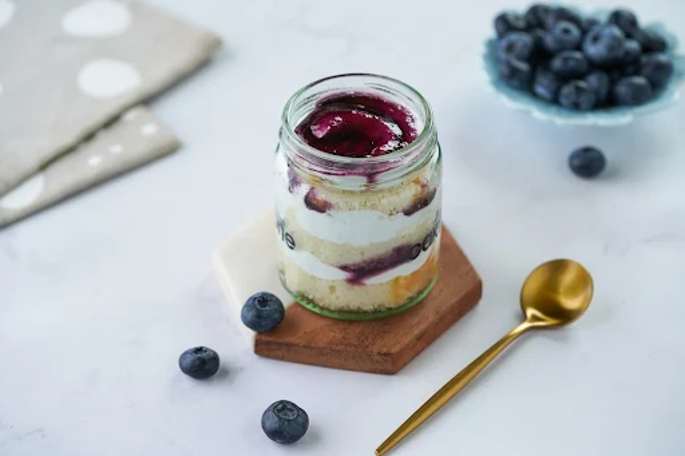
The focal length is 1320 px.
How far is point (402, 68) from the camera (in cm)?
66.7
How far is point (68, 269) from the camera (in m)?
0.556
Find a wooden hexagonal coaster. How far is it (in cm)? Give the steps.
Location: (377, 333)
Edge pixels: (260, 355), (482, 288)
Apparent size = √((482 - 260)² + (355 - 288)²) = 232 px
Actual size ≈ 9.1 cm
Depth = focal length × actual size / apparent size = 1320 × 9.1 / 232 = 51.8 cm
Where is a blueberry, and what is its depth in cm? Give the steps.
Location: (285, 423)
Edge pixels: (262, 417), (308, 427)
Apparent size = √((308 - 262)² + (427 - 417)²) = 47 px
Actual size ≈ 1.7 cm
Depth = focal length × actual size / apparent size = 1320 × 1.7 / 47 = 47.7 cm
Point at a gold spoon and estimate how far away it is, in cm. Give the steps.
Location: (539, 308)
Edge pixels: (376, 455), (585, 270)
Apparent size = √((585 - 376)² + (455 - 270)²) = 279 px
Actual size ≈ 11.2 cm
Depth = focal length × actual size / apparent size = 1320 × 11.2 / 279 = 53.0 cm
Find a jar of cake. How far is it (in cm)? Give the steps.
Location: (359, 197)
Edge pixels: (356, 74), (359, 317)
Apparent size = √((359 - 356)² + (317 - 74)²) = 243 px
Actual size ≈ 9.2 cm
Depth = focal length × actual size / apparent size = 1320 × 9.2 / 243 = 50.0 cm
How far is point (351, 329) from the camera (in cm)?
51.6
